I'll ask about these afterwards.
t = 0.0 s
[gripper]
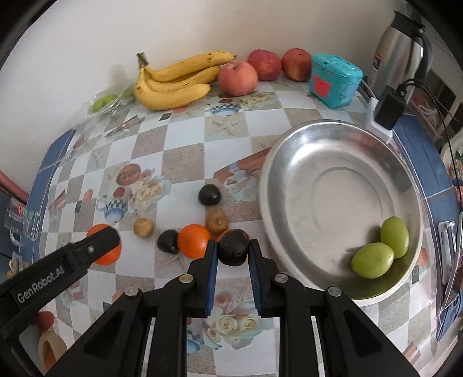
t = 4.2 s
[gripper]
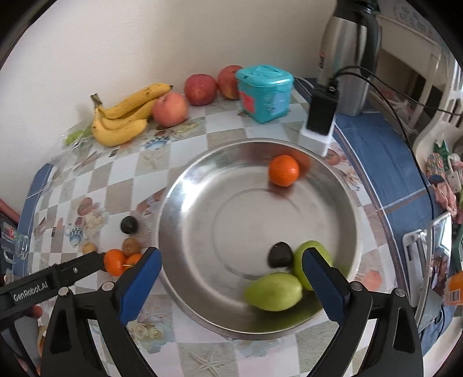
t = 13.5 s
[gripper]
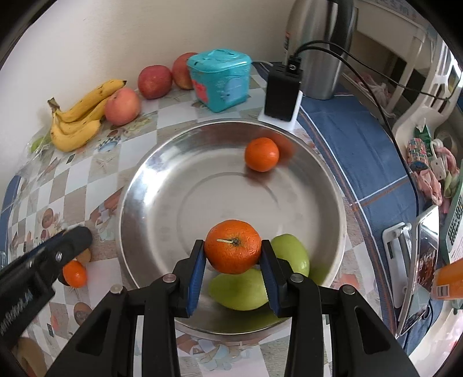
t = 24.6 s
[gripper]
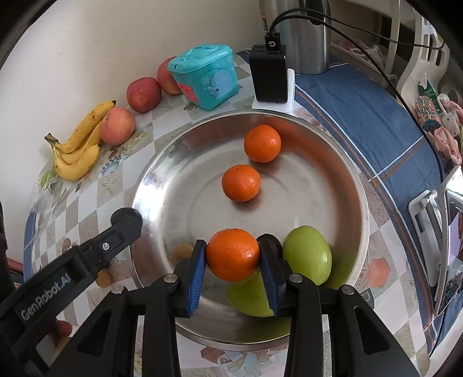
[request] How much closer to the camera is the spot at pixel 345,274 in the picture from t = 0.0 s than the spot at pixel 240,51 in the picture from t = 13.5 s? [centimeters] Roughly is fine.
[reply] 16cm
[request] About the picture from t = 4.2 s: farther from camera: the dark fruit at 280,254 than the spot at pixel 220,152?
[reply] Nope
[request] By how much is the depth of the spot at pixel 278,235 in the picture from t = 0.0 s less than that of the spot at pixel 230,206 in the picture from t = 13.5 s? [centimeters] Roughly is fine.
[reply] 4cm
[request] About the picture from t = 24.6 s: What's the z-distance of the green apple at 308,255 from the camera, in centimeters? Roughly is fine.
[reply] About 11cm
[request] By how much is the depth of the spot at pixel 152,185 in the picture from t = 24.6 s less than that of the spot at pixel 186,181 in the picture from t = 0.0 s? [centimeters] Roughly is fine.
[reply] 4cm
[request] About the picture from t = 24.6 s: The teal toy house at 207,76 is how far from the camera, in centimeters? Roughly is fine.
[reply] About 19cm
